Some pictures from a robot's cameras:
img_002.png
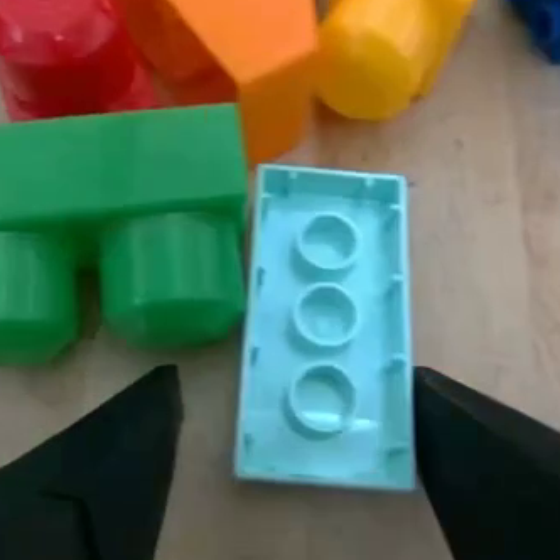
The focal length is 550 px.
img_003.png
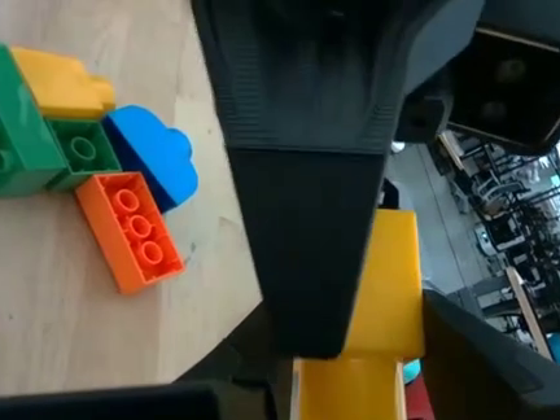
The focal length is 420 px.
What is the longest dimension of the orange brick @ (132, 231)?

6.3 centimeters

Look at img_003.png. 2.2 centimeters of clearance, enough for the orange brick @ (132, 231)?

No

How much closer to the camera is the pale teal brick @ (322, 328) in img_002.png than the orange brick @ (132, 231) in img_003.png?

11.9 centimeters

